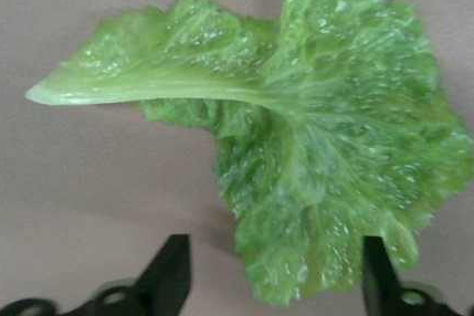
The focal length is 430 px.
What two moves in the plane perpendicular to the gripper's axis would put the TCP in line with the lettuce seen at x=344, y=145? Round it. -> 3 centimetres to the right, then 5 centimetres up
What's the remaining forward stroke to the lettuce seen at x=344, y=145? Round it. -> About 1 centimetre
